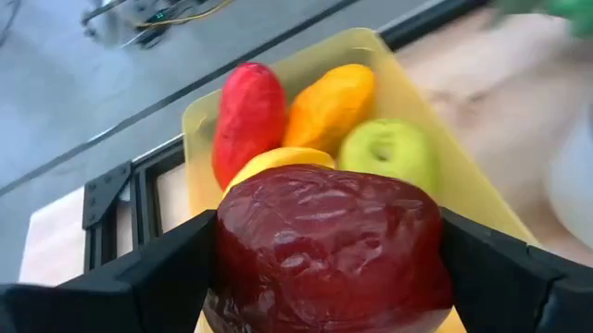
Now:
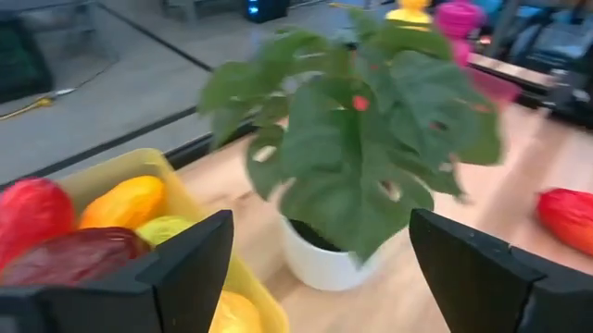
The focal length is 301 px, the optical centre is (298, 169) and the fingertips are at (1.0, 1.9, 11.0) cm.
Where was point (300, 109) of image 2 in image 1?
out of view
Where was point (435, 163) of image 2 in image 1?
out of view
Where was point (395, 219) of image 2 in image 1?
out of view
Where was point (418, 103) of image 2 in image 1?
out of view
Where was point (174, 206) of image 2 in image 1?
[387, 103]
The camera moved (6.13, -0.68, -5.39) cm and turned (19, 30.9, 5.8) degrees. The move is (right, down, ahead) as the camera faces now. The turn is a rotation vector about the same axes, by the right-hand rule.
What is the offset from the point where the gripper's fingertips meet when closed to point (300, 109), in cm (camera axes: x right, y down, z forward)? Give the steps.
Same point in image 1: out of view, so can't triangulate
Depth ≈ 15.9 cm
Right of the camera = (x − centre x) × depth ÷ focal length = (300 − 298) × 15.9 ÷ 301 = 0.1 cm
Down from the camera = (y − centre y) × depth ÷ focal length = (109 − 169) × 15.9 ÷ 301 = -3.2 cm
From the fingertips = (right, down, depth) − fingertips = (0.1, -3.2, 15.9) − (1.0, 1.9, 11.0) = (-0.9, -5.1, 4.9) cm
Would closing now pinch that exact spot? no
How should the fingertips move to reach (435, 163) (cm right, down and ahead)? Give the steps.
Same point in image 1: out of view, so can't triangulate
Depth ≈ 14.1 cm
Right of the camera = (x − centre x) × depth ÷ focal length = (435 − 298) × 14.1 ÷ 301 = 6.4 cm
Down from the camera = (y − centre y) × depth ÷ focal length = (163 − 169) × 14.1 ÷ 301 = -0.3 cm
From the fingertips = (right, down, depth) − fingertips = (6.4, -0.3, 14.1) − (1.0, 1.9, 11.0) = (5.4, -2.2, 3.1) cm
Would closing now pinch that exact spot? no
